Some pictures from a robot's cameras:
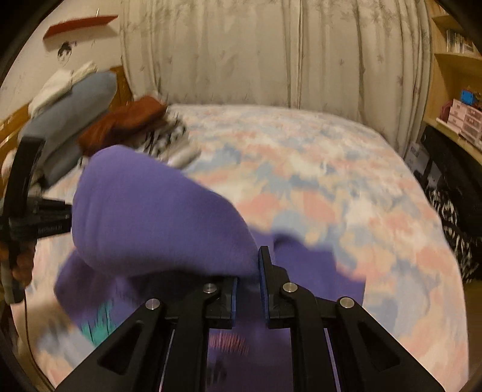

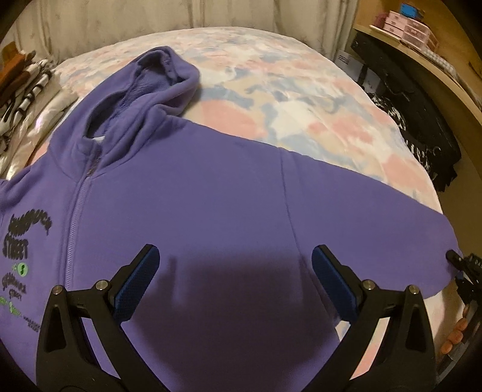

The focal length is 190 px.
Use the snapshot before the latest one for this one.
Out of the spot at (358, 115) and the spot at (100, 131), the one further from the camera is the spot at (358, 115).
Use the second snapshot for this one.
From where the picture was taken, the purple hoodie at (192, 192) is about 16.8 cm away.
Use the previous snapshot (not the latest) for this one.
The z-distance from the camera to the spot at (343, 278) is 24.8 cm.
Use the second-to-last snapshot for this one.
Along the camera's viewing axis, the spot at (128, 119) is 35.5 cm out.
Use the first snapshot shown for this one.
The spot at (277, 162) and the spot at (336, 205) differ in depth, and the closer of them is the spot at (336, 205).
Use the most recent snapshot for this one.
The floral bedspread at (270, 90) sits 30.7 cm from the camera.
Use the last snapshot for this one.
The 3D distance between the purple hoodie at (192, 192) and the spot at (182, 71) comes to 22.4 cm.
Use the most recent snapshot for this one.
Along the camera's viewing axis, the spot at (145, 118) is 19.4 cm out.
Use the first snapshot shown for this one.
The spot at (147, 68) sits 113.8 cm from the camera.
